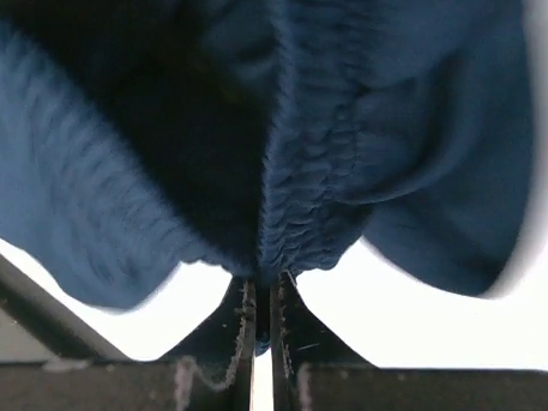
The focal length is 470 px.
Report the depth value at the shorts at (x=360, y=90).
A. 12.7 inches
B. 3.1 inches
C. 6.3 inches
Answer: C. 6.3 inches
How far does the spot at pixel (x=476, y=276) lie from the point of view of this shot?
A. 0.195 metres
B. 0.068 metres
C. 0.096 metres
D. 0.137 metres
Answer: A. 0.195 metres
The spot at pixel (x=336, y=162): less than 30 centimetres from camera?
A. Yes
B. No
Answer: A. Yes
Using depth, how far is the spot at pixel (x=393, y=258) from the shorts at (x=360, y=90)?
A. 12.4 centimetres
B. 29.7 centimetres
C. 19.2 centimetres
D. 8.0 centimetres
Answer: D. 8.0 centimetres
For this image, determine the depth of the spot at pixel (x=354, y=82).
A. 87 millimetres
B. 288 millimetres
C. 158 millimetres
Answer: C. 158 millimetres
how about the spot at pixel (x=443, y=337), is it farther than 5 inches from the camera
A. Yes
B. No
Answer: A. Yes
